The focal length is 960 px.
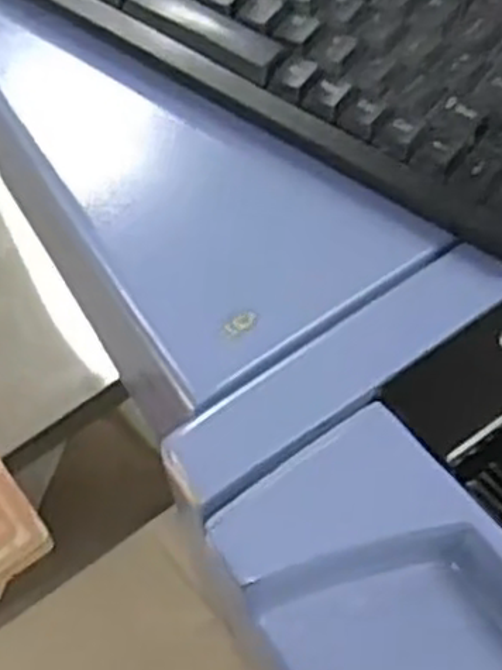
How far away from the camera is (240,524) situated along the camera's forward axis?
1.015ft

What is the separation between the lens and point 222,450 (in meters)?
0.32

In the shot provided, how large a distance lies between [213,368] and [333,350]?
0.142 feet

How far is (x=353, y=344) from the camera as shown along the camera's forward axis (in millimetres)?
342

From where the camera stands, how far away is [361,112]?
374mm

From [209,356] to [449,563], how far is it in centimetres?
11.2

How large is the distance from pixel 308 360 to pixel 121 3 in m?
0.18

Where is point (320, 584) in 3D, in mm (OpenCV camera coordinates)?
(23, 84, 313)

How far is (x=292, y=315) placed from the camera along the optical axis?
35.2cm

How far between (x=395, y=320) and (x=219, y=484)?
0.09 meters

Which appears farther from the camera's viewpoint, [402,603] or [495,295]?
[495,295]

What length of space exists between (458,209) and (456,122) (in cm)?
3.5

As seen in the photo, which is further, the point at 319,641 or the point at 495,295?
the point at 495,295

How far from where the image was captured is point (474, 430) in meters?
0.32

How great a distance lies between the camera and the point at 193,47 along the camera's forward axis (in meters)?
0.41

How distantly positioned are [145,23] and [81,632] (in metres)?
0.97

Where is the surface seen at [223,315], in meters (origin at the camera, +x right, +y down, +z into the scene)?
(-0.010, -0.007, 0.354)

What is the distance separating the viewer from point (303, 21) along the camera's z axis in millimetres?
400

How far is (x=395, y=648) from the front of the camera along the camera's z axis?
1.005 feet

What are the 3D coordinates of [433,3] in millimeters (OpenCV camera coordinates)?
(74, -132, 397)
